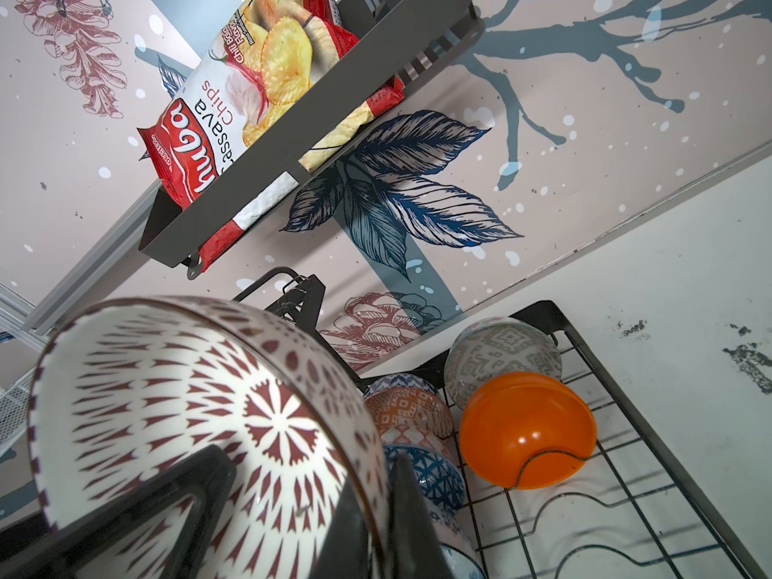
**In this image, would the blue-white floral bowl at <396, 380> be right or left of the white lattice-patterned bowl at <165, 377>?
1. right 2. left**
1

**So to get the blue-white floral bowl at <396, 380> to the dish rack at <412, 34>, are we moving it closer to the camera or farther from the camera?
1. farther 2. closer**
2

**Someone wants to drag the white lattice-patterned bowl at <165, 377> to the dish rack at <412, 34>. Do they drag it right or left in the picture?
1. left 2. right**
2

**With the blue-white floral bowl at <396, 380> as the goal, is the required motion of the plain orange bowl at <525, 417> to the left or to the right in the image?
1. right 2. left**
2

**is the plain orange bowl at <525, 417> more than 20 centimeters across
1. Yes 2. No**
2

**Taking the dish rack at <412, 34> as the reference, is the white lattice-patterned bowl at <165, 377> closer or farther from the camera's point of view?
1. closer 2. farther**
1

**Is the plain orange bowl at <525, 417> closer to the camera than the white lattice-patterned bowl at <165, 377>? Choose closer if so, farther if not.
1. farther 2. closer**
1

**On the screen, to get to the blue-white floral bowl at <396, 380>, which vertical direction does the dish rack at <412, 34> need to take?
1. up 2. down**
2

